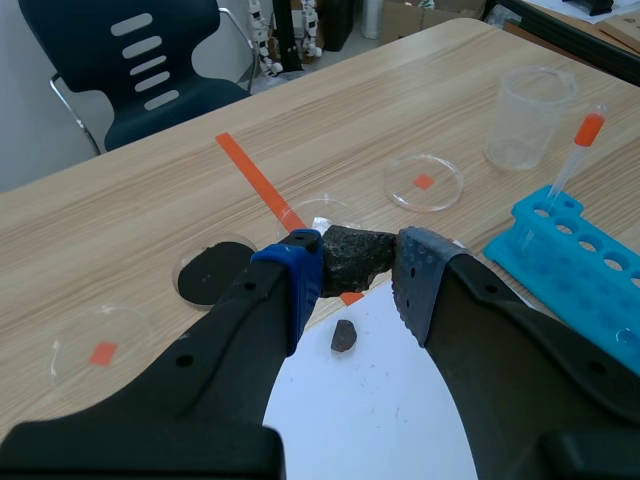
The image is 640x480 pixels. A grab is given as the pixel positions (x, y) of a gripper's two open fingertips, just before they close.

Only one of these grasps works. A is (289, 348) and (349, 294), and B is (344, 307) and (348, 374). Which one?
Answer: B

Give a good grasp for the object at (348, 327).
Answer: [[323, 333], [367, 345]]

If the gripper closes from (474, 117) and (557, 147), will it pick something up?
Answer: No

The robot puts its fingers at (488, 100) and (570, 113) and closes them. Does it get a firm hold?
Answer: Yes

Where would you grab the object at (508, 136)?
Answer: [[488, 97], [573, 116]]

